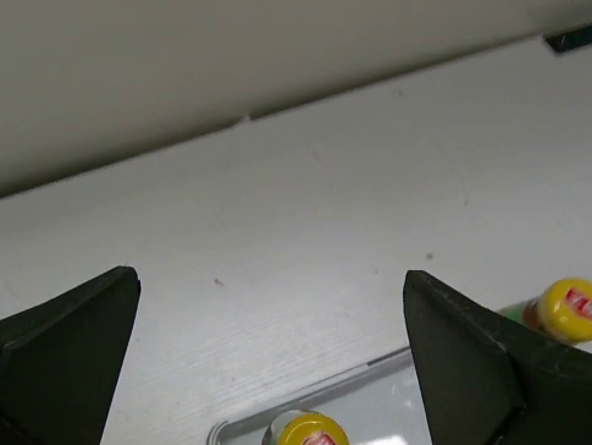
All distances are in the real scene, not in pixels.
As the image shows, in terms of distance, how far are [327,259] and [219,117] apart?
0.205 metres

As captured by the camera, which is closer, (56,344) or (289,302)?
(56,344)

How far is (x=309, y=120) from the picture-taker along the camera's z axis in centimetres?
54.3

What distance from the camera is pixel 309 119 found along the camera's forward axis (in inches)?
21.41

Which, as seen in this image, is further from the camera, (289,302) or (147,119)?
(147,119)

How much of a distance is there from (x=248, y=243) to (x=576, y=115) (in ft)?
1.319

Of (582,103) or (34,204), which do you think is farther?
(582,103)

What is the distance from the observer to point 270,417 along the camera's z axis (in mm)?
387

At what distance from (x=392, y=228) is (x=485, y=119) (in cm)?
18.2

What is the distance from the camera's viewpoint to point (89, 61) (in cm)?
41.6

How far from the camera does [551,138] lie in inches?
21.08

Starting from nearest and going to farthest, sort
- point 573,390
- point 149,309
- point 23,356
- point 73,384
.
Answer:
point 573,390, point 23,356, point 73,384, point 149,309

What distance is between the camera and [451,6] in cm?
51.7

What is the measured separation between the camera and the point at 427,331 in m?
0.124

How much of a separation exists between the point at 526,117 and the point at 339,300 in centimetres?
30.9

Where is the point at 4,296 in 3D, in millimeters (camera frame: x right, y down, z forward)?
(-279, 71, 447)

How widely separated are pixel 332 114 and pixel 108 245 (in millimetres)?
281

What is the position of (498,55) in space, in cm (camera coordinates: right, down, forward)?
(24.8, -20.4, 59.0)

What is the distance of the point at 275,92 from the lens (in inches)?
21.04

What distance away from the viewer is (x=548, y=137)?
0.536 meters

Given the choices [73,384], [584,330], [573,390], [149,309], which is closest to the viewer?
[573,390]

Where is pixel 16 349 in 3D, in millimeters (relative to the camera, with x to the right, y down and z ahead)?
(-50, 23, 84)

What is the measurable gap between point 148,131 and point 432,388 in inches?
18.21
